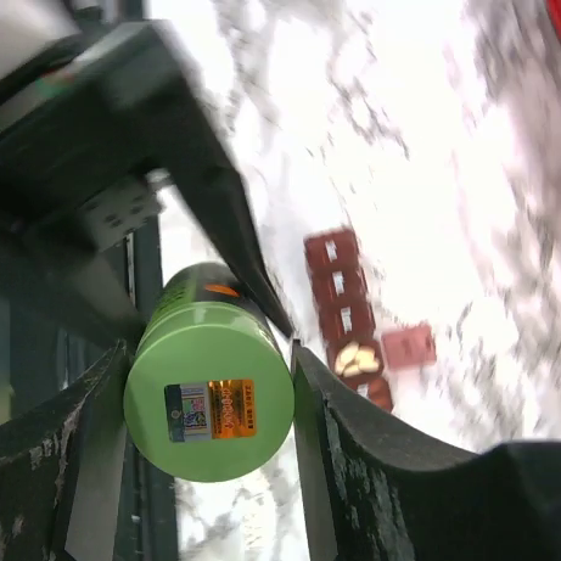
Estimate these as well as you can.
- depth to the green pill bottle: 5.3 in.
